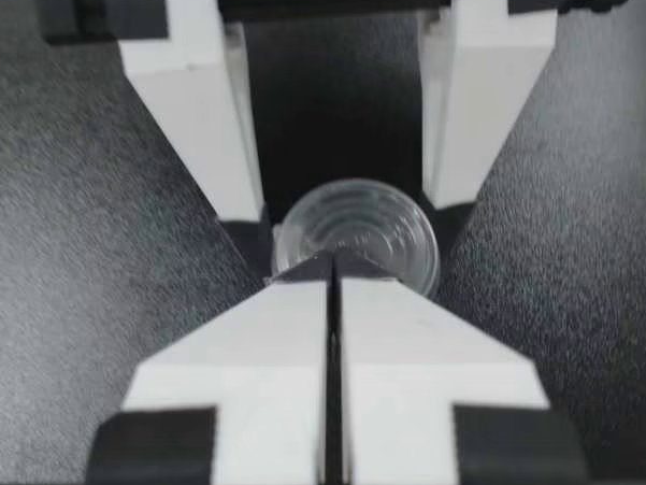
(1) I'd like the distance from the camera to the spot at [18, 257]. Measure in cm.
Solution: Depth: 22.7 centimetres.
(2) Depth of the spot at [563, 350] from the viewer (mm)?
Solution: Around 214 millimetres.
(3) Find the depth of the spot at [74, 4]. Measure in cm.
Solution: Somewhere near 13.6 centimetres.
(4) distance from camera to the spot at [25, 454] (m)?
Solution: 0.206 metres or so.
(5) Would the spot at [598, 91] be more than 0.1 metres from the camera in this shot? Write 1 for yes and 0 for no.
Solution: 1
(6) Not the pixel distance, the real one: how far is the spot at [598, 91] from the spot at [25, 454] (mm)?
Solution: They're about 226 millimetres apart.
